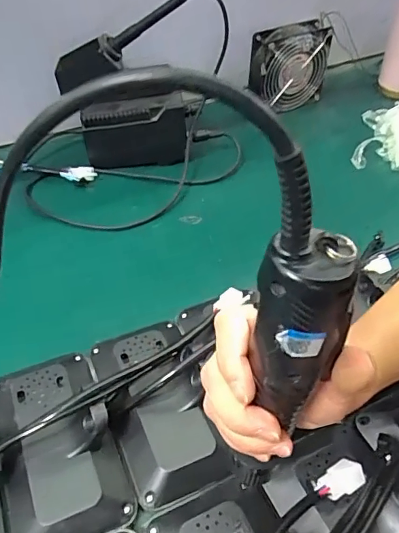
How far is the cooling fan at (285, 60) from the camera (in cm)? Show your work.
Edges: (289, 24), (289, 111)
Actual span ≈ 13.6 cm
Span in the image = 111 - 24 = 87 px
Focal length ≈ 470 px
Depth = focal length · actual span / span in the image = 470 · 13.6 / 87 = 73.5 cm
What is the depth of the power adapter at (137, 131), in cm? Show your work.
Edges: (84, 142), (186, 126)
Actual span ≈ 14.2 cm
Span in the image = √((186 - 84)² + (142 - 126)²) = 103 px
Depth = focal length · actual span / span in the image = 470 · 14.2 / 103 = 64.8 cm
